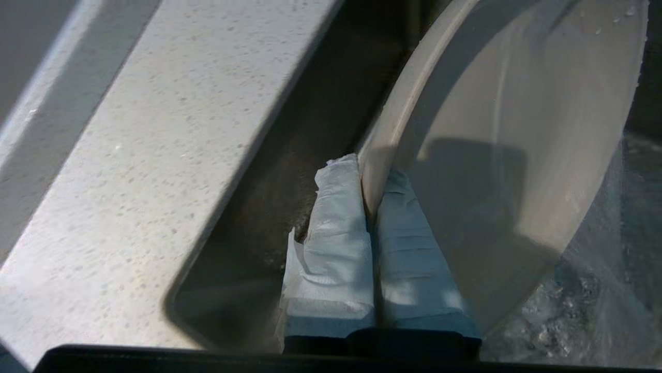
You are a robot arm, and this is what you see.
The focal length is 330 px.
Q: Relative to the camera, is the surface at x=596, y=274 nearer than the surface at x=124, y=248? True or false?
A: false
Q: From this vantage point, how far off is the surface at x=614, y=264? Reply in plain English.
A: Maybe 0.38 m.
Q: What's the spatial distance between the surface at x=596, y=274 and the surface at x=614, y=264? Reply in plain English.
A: I'd say 0.02 m.
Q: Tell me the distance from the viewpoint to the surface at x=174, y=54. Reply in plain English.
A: It's about 0.27 m away.
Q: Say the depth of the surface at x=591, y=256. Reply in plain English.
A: The surface at x=591, y=256 sits about 0.39 m away.
